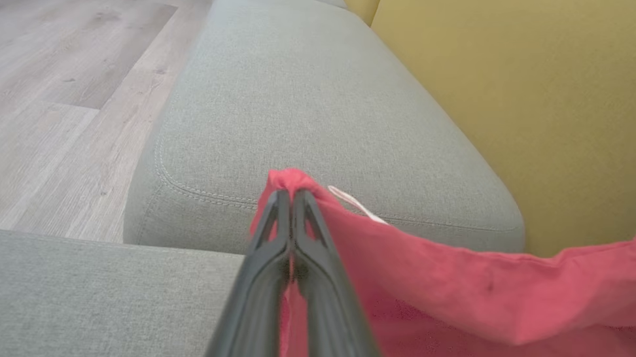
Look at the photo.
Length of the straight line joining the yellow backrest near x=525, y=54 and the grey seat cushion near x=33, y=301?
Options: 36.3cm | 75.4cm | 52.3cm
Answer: 75.4cm
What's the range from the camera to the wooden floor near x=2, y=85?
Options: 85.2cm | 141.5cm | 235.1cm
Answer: 85.2cm
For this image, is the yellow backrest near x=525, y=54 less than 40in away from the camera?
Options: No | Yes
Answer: Yes
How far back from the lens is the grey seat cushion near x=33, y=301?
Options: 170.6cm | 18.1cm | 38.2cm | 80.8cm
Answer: 18.1cm
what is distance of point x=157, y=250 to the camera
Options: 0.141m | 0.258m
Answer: 0.258m
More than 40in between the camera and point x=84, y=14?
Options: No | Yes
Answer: Yes
